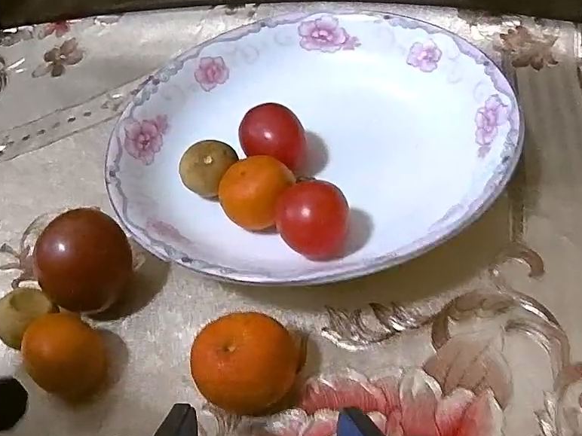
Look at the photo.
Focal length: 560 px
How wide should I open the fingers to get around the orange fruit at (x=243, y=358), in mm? about 34 mm
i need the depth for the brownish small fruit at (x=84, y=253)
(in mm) about 204 mm
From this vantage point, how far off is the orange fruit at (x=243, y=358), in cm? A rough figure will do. about 17 cm
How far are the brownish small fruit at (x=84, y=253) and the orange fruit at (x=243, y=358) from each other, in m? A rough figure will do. about 0.08 m
